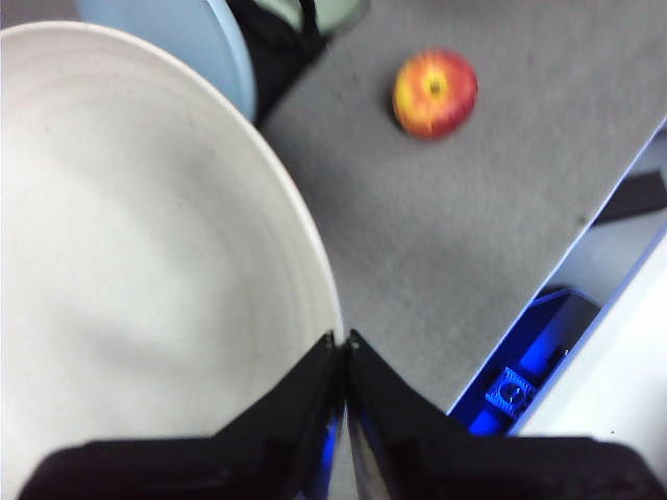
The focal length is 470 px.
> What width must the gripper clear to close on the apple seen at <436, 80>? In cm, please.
approx. 6.9 centimetres
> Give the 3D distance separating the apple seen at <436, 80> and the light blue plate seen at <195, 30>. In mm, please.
approx. 202 millimetres
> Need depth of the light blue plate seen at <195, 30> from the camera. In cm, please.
approx. 38.7 centimetres
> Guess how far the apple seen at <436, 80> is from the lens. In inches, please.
approx. 15.8 inches
